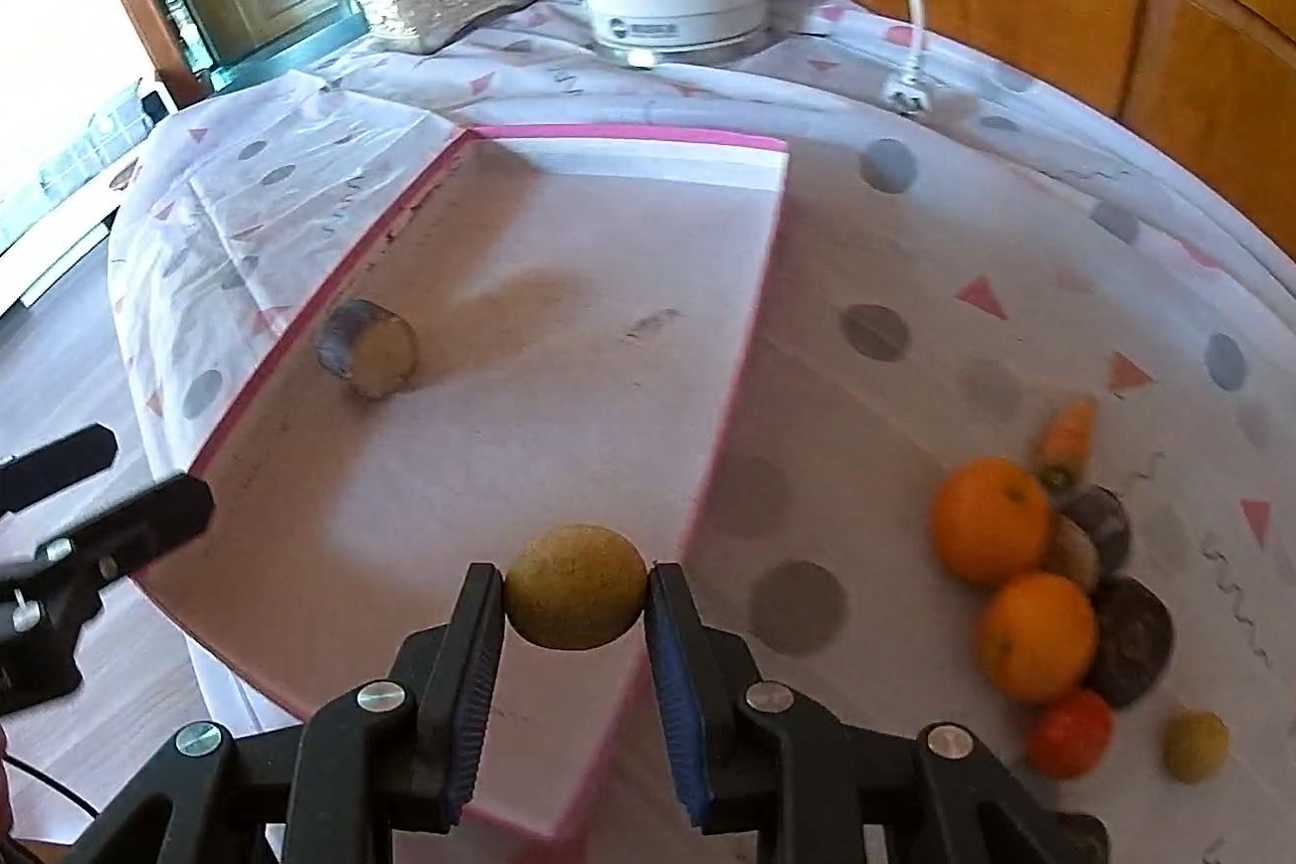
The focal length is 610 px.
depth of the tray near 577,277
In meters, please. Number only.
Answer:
0.272
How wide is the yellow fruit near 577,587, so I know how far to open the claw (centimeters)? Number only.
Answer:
2.7
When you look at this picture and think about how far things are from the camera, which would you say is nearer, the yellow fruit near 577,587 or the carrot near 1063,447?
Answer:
yellow fruit
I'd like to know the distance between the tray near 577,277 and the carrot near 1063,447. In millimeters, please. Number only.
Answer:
217
